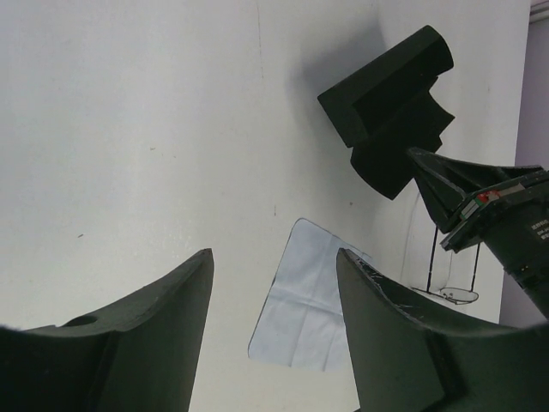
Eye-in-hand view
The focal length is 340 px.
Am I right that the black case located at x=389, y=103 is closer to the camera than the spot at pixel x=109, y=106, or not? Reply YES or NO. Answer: NO
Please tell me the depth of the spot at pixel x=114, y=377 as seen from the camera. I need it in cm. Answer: 6 cm
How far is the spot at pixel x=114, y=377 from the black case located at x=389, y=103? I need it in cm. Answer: 32 cm
